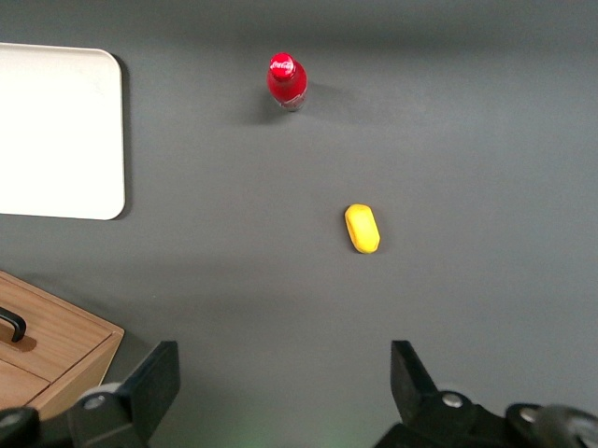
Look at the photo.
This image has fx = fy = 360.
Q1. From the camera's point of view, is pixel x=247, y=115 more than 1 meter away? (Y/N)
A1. N.

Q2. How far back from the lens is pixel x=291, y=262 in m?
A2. 0.618

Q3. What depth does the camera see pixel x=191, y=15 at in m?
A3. 0.548

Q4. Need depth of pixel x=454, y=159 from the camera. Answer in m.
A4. 0.586

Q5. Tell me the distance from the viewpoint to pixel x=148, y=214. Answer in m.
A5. 0.604

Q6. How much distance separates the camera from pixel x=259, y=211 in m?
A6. 0.603

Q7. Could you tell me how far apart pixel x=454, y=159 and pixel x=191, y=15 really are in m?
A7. 0.473

